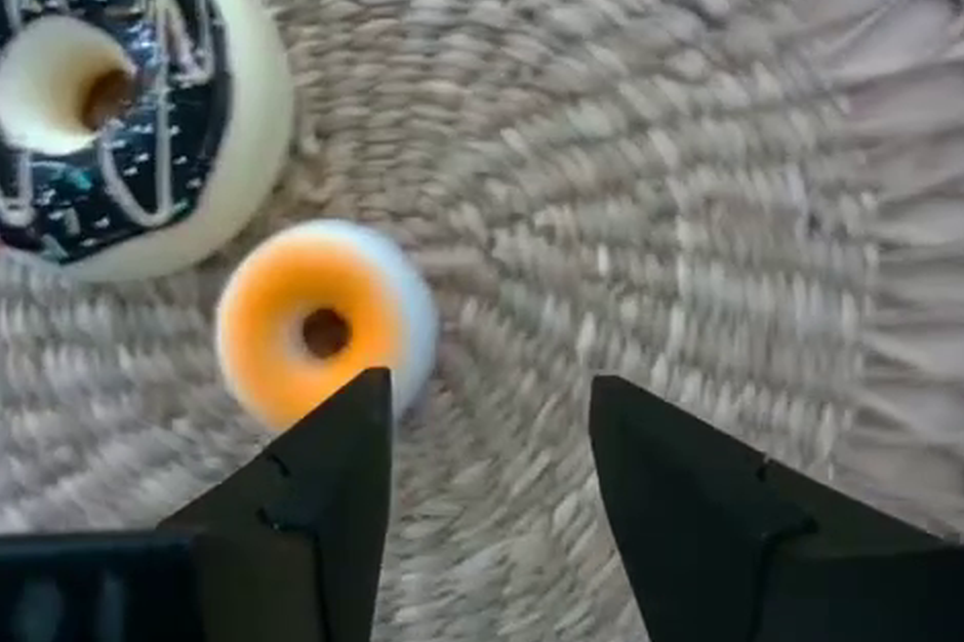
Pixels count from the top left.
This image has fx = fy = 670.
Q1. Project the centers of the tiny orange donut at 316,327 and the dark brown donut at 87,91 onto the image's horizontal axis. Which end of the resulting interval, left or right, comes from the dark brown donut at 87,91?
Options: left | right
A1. left

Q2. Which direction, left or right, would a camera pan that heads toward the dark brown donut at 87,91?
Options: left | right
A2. left

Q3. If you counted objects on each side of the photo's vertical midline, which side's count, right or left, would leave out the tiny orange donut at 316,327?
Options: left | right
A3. right

